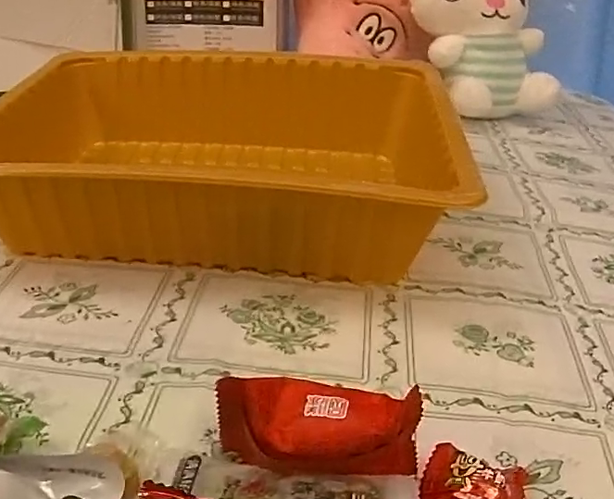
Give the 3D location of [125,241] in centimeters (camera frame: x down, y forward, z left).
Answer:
(-0.5, 34.2, 9.1)

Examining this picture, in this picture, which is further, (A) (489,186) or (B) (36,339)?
(A) (489,186)

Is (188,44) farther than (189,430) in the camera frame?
Yes

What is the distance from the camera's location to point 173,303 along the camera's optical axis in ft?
1.060

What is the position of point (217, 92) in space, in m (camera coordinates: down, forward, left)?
(-0.112, 0.480, 0.060)

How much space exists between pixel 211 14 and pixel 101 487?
514 mm

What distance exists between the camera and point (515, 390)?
281 mm

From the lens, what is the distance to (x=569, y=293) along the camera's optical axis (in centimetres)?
36.1

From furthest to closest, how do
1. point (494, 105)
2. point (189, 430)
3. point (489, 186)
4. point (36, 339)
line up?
1. point (494, 105)
2. point (489, 186)
3. point (36, 339)
4. point (189, 430)

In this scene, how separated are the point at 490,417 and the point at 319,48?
427 millimetres

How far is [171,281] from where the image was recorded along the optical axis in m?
0.339

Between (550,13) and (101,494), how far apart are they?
2.490 feet

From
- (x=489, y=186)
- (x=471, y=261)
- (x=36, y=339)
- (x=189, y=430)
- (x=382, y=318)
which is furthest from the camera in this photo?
(x=489, y=186)

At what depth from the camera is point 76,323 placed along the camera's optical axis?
0.304 m

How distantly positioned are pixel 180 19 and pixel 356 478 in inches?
20.37

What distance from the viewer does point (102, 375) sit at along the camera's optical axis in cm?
27.2

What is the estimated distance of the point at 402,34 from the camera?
0.621 m

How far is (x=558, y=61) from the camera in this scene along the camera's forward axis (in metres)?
0.784

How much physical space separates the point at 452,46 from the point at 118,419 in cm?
45.9

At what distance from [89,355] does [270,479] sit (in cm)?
11.8

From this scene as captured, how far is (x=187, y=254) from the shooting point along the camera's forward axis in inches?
13.62

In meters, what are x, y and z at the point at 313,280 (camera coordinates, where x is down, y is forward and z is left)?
(0.016, 0.349, -0.003)

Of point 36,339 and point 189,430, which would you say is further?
point 36,339
